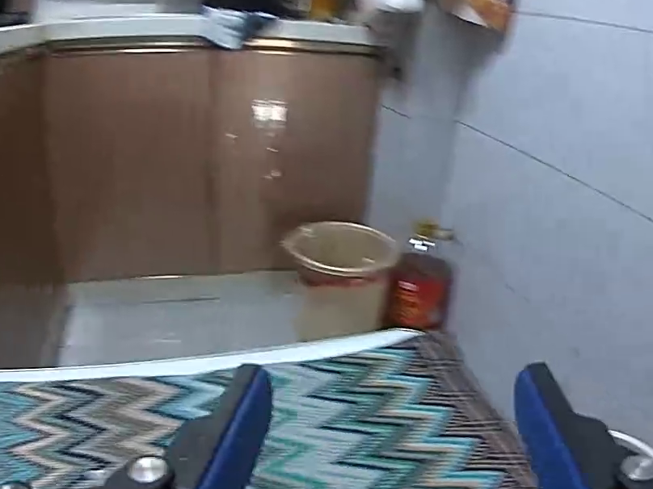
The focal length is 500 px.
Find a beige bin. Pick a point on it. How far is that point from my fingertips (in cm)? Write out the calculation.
Where the fingertips would meet: at (393, 370), depth ≈ 13.1 cm
Beige bin: at (335, 304), depth ≈ 118.5 cm
Forward = object depth - fingertip depth = 118.5 - 13.1 = 105.4 cm
Right of the fingertips ≈ -14.1 cm
Down from the fingertips ≈ 11.9 cm
Distance = √(forward² + right² + down²) = √(105.4² + (-14.1)² + 11.9²) = 107.0 cm
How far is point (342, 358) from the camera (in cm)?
53.2
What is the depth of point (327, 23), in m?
1.196
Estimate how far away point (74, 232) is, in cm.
116.3
